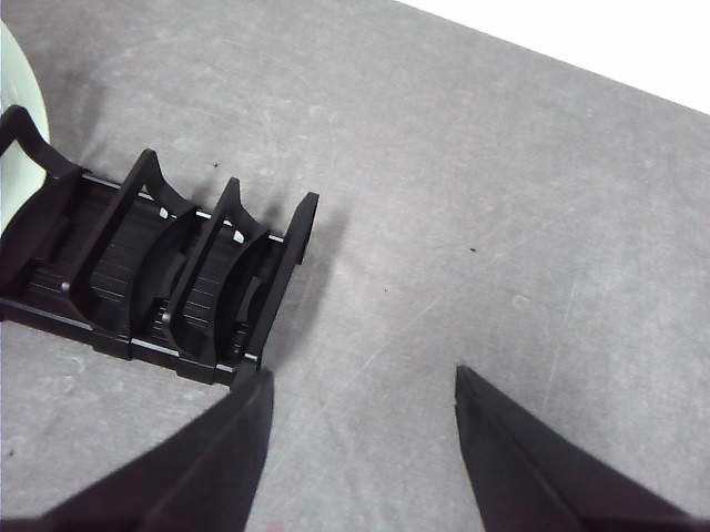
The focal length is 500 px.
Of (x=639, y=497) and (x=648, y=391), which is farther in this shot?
(x=648, y=391)

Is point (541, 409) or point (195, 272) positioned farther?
point (541, 409)

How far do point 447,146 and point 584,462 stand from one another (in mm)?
419

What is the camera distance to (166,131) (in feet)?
1.344

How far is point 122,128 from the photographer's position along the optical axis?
402 mm

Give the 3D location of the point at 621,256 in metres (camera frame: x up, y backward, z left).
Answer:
(0.007, -0.454, -0.233)

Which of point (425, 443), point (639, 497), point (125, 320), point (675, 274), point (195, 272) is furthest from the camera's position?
point (675, 274)

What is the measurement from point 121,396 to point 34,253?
109 millimetres

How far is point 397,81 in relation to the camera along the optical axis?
497 mm

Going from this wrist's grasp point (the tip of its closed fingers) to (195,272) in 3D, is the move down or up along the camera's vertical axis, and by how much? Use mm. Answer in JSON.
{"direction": "up", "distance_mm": 25}

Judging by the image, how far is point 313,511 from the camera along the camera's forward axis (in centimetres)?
30.7

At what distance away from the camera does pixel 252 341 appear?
266 millimetres

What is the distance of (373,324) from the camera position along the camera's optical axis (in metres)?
0.372

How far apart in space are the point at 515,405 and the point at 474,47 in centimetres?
52.8

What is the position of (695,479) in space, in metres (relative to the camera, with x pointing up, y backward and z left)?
(-0.159, -0.369, -0.245)

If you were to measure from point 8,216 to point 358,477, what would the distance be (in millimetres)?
284

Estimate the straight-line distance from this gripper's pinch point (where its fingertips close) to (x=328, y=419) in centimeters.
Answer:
22.4

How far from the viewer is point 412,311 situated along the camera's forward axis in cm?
38.3

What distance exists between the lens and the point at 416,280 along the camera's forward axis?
1.302ft

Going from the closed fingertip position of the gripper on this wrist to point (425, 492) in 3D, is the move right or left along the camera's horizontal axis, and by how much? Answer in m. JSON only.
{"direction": "right", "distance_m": 0.039}

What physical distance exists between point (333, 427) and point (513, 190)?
0.271m

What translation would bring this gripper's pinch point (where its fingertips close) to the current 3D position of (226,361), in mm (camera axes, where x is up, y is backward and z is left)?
(-32, -192, 87)

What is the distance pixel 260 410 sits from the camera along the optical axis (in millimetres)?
107

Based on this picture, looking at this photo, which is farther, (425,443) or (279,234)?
(279,234)

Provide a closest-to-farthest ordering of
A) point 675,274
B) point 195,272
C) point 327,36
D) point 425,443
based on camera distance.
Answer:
point 195,272 < point 425,443 < point 675,274 < point 327,36

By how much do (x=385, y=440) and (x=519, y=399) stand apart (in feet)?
0.351

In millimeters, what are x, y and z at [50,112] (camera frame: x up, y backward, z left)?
(119, -394, 246)
